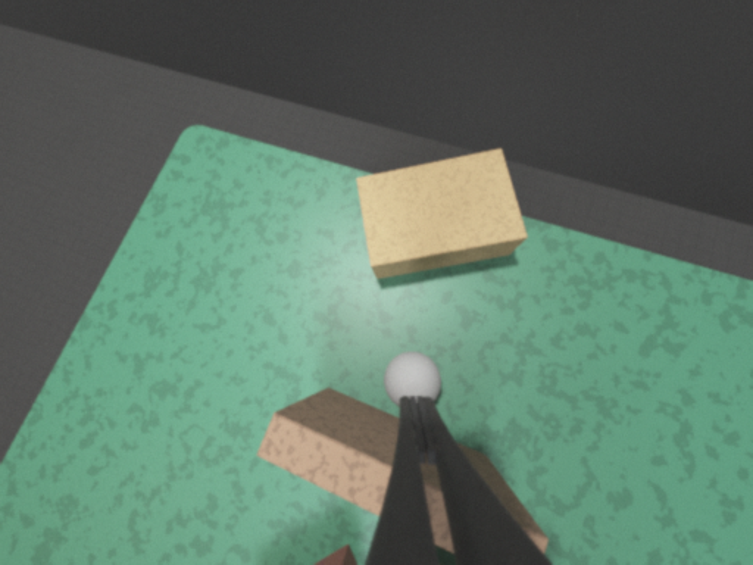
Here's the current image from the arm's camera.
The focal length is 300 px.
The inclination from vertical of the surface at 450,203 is 90°.
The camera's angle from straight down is 14°.
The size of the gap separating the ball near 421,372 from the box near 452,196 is 6.2 centimeters.
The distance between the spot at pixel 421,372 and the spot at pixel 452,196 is 12.5 centimeters.
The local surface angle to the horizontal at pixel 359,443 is 89°.
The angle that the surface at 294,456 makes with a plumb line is 90°.
